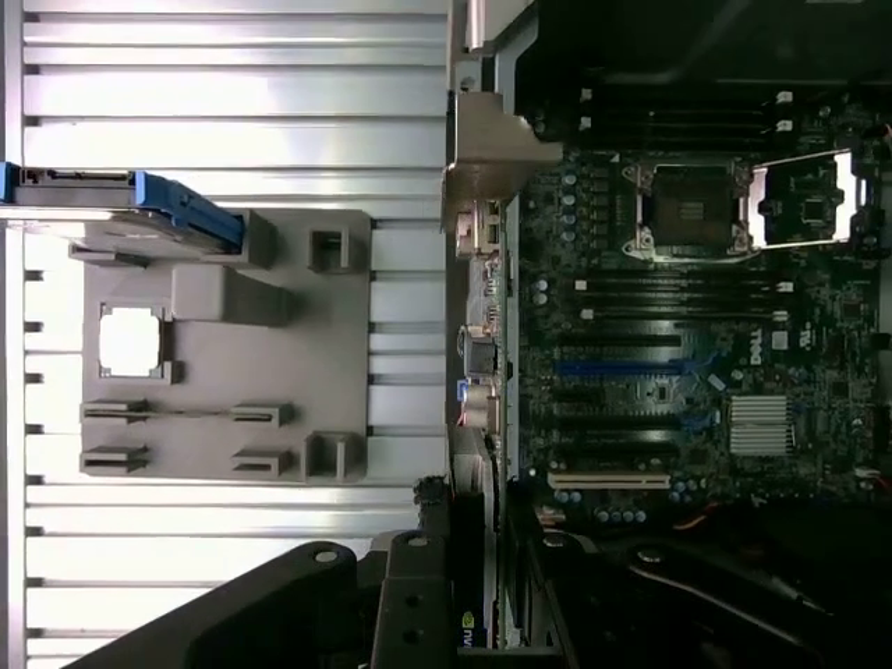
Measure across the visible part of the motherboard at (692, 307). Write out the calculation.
Actual size ≈ 26.6 cm
Edges: (520, 307), (877, 309)
Size in pixels = √((877 - 520)² + (309 - 307)²) = 357 px
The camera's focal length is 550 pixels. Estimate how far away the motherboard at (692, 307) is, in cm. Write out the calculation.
Depth = focal length × actual size / size in pixels = 550 × 26.6 / 357 = 41.0 cm
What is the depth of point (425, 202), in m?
0.418
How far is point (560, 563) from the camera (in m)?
0.102
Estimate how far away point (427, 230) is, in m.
0.418
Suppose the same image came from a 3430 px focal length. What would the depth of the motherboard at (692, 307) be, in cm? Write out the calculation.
Depth = focal length × actual size / size in pixels = 3430 × 26.6 / 357 = 255.6 cm
